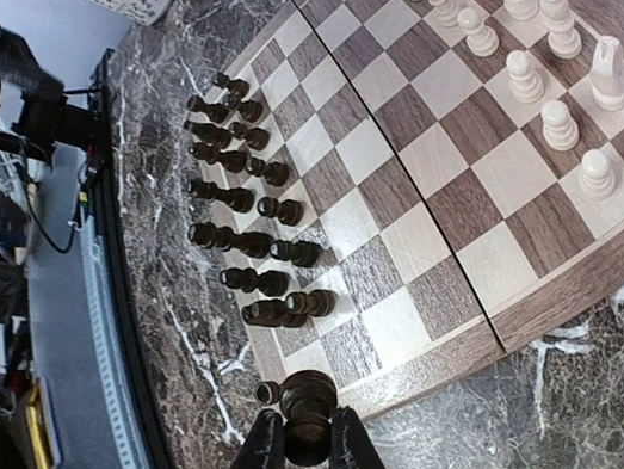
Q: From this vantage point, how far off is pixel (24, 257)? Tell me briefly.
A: Estimated at 79.6 centimeters.
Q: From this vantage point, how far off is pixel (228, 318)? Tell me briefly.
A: Estimated at 31.2 centimeters.
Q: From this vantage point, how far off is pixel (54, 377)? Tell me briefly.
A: Estimated at 58.6 centimeters.
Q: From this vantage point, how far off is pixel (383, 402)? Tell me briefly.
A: Estimated at 19.0 centimeters.
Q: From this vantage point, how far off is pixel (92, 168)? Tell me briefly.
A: Estimated at 55.3 centimeters.
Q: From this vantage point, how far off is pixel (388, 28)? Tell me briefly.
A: Estimated at 22.1 centimeters.
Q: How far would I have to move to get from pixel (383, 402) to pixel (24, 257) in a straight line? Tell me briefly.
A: roughly 93.3 centimeters
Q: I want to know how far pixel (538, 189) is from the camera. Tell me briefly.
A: Somewhere near 15.8 centimeters.
